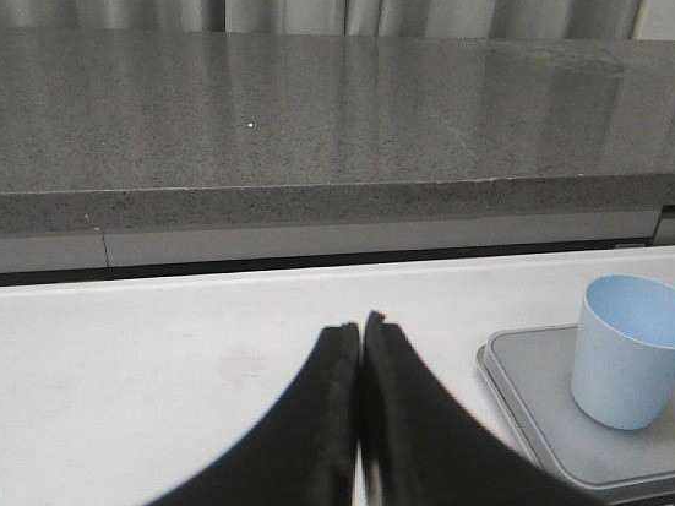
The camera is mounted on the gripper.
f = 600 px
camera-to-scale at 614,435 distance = 0.394 meters
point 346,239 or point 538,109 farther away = point 538,109
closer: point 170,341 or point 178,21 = point 170,341
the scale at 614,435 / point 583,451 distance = 0.028 meters
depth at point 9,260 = 0.561 meters
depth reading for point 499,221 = 0.631 meters
